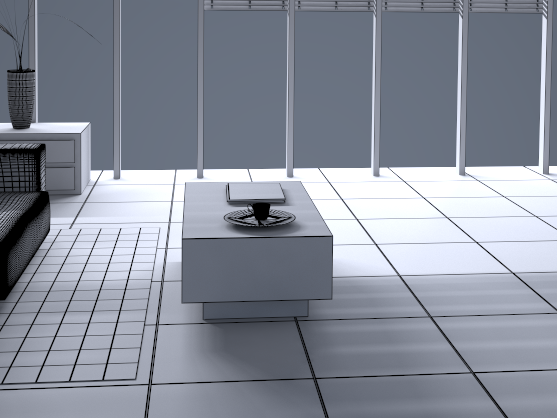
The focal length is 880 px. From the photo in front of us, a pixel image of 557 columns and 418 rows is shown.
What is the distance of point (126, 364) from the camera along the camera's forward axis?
139 inches

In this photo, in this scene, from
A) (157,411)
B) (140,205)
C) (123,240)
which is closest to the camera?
(157,411)

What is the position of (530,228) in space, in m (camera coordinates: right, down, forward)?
(1.58, 0.12, 5.62)

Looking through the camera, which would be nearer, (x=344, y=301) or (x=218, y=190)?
(x=344, y=301)

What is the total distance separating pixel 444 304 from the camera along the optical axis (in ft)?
13.9

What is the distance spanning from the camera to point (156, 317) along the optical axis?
4040mm

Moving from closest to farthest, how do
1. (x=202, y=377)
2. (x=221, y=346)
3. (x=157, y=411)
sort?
(x=157, y=411)
(x=202, y=377)
(x=221, y=346)

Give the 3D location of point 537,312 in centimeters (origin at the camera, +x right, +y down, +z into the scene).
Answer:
(118, 46, 413)

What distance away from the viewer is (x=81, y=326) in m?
3.92

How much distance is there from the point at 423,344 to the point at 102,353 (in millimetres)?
1292

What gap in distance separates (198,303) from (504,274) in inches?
63.5

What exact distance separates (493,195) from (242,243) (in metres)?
3.23

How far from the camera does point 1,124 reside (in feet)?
22.3

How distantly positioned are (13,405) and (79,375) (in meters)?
0.29

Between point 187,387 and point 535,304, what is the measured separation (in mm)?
1777

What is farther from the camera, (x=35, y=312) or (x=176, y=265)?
(x=176, y=265)

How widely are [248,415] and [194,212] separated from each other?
136 cm

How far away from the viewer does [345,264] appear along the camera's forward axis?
4837mm

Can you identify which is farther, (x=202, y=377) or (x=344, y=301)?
(x=344, y=301)

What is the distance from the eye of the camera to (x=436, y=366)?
3.54m

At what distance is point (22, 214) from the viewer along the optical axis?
455 centimetres

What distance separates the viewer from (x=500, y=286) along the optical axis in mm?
4488

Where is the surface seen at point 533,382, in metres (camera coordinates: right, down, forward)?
(0.94, 0.63, 3.40)
